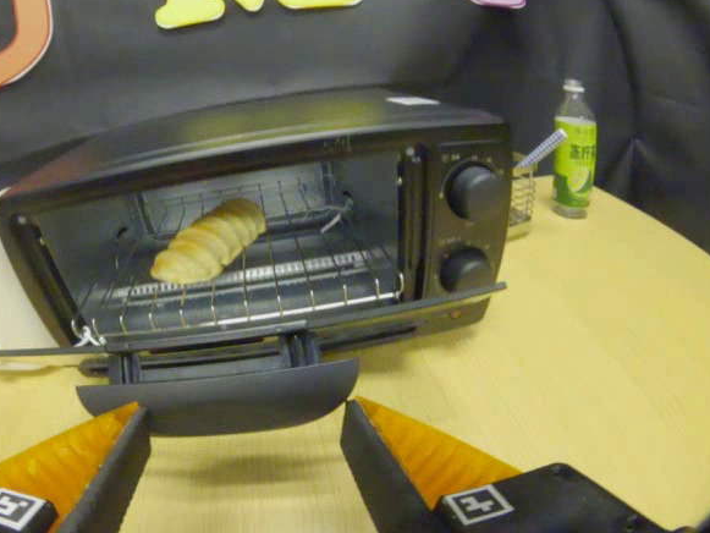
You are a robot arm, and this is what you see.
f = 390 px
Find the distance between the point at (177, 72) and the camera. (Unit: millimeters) about 496 millimeters
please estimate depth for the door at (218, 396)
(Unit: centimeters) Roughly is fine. about 13 centimeters
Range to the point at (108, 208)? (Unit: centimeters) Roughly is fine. about 30 centimeters
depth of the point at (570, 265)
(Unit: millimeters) about 398 millimeters
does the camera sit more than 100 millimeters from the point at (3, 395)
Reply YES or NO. YES
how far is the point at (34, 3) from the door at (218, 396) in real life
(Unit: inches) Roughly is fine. about 29 inches
